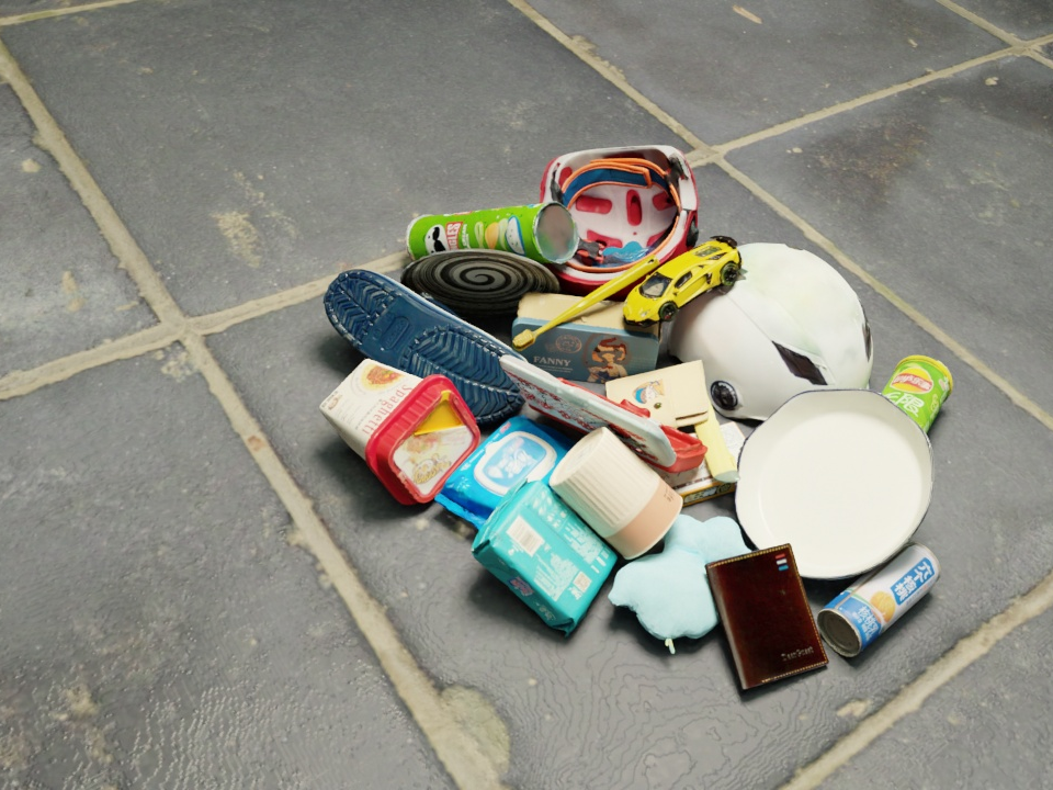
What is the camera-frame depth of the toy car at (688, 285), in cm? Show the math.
Edges: (623, 315), (739, 251)
Real size parallel to the image plane ≈ 14.8 cm
Size in the image = √((739 - 623)² + (315 - 251)²) = 132 px
Focal length ≈ 1010 px
Distance from the camera = focal length · real size / size in the image = 1010 · 14.8 / 132 = 113.2 cm
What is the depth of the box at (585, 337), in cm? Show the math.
Edges: (511, 329), (659, 350)
Real size parallel to the image plane ≈ 17.3 cm
Size in the image = √((659 - 511)² + (350 - 329)²) = 149 px
Distance from the camera = focal length · real size / size in the image = 1010 · 17.3 / 149 = 117.3 cm
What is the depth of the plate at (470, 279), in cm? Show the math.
Edges: (402, 283), (559, 283)
Real size parallel to the image plane ≈ 18.0 cm
Size in the image = 559 - 402 = 157 px
Distance from the camera = focal length · real size / size in the image = 1010 · 18.0 / 157 = 115.8 cm
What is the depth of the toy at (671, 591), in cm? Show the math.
Edges: (739, 525), (641, 624)
Real size parallel to the image plane ≈ 13.6 cm
Size in the image = √((739 - 641)² + (624 - 525)²) = 139 px
Distance from the camera = focal length · real size / size in the image = 1010 · 13.6 / 139 = 98.8 cm
